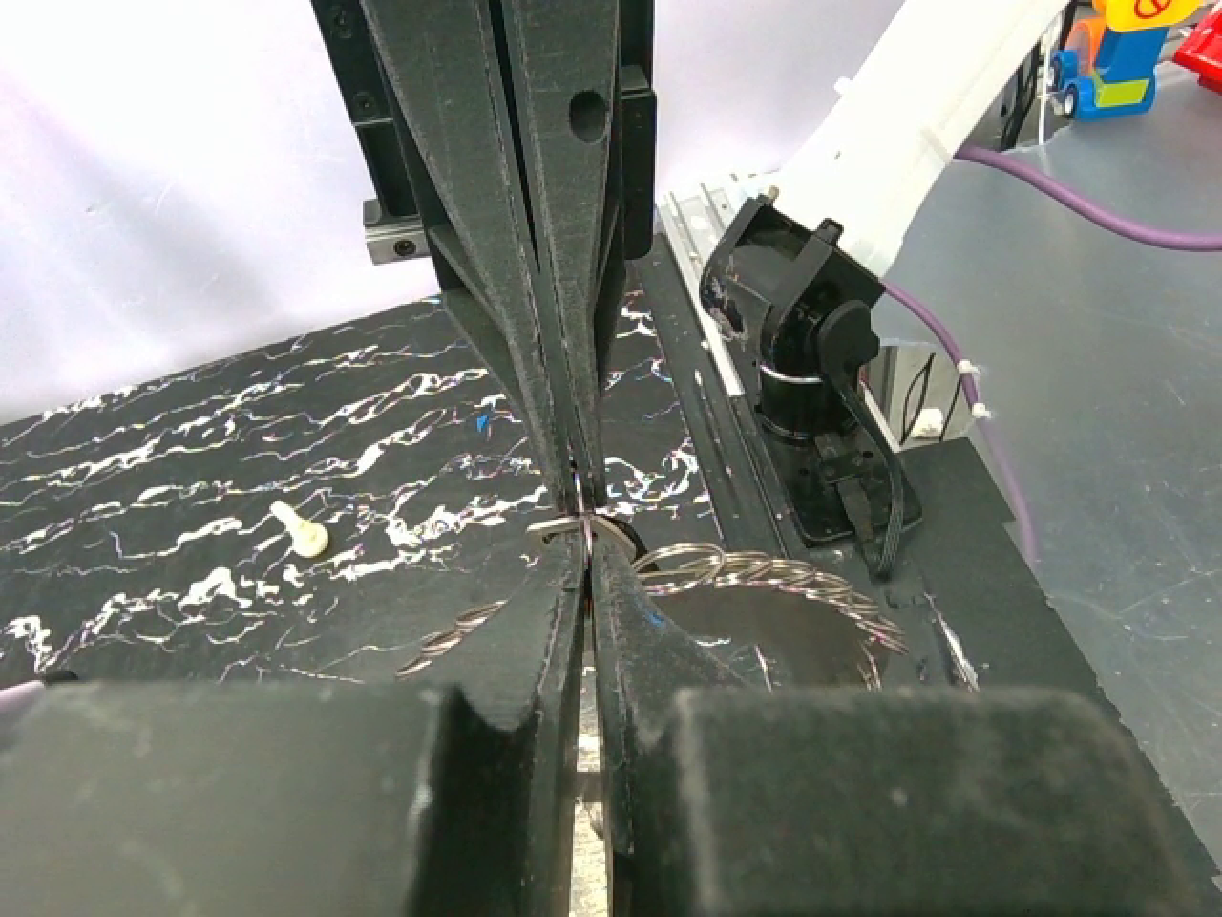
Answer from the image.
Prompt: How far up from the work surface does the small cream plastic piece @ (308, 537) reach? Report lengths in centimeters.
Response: 4.1 cm

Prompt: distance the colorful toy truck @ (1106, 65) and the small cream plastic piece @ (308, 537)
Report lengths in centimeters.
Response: 70.5 cm

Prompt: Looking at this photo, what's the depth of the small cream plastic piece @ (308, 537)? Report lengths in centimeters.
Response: 51.0 cm

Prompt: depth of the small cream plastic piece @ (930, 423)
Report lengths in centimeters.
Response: 47.1 cm

